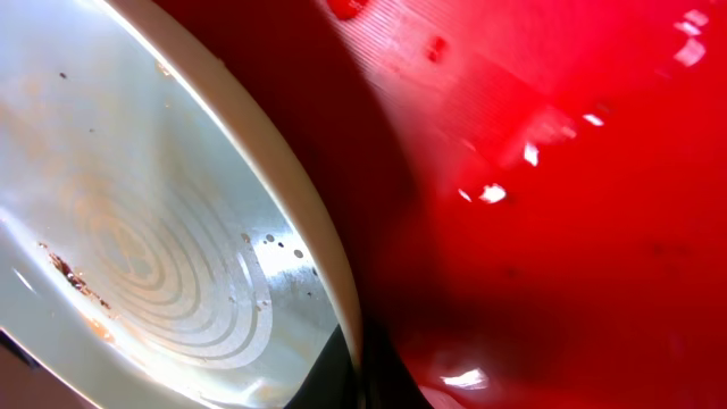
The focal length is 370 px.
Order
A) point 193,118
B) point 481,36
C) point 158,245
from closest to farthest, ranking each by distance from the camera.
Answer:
point 481,36 → point 193,118 → point 158,245

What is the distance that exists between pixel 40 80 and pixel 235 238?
0.206 feet

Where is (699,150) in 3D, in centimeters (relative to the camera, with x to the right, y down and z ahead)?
(4.3, -0.7, 4.6)

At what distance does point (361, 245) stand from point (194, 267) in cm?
5.7

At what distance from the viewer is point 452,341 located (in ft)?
0.27

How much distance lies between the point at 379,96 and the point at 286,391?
0.10m

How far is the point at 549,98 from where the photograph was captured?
0.05 m

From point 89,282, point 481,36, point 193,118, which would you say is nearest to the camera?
point 481,36

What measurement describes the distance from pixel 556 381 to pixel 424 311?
2.9 cm

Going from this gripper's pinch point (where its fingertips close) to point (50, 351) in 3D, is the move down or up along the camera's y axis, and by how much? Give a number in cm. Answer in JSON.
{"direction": "down", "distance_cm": 2.4}

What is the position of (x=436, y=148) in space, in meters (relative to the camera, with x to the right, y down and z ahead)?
(0.013, -0.009, 0.063)

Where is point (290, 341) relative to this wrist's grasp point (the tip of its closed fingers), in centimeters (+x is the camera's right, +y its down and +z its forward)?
(-2.0, 0.5, 1.2)

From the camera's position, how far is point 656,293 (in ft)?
0.18

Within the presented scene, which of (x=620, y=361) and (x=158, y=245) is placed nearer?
(x=620, y=361)

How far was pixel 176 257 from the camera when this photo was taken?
0.362 ft

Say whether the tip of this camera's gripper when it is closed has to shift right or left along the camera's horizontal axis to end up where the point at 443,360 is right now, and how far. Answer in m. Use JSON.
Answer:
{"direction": "right", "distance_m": 0.020}

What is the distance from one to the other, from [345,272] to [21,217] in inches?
5.25

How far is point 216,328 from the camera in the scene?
121 millimetres

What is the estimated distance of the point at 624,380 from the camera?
0.217 ft

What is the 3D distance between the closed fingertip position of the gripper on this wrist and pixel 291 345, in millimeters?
25

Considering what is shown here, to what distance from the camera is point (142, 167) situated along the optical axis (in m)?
0.10

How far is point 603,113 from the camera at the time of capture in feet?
0.16

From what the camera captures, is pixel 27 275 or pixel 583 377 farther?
pixel 27 275

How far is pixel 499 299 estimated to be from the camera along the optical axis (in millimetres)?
71

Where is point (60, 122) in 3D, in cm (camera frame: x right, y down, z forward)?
(-8.0, -2.2, 9.7)

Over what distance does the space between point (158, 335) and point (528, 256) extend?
138 millimetres
